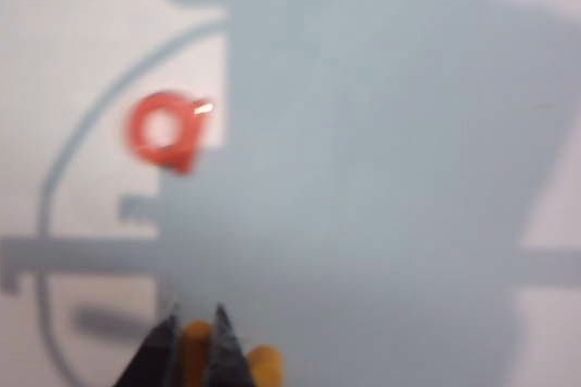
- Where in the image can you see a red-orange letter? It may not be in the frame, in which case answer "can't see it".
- (168, 131)
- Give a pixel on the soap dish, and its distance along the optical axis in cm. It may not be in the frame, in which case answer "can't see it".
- can't see it
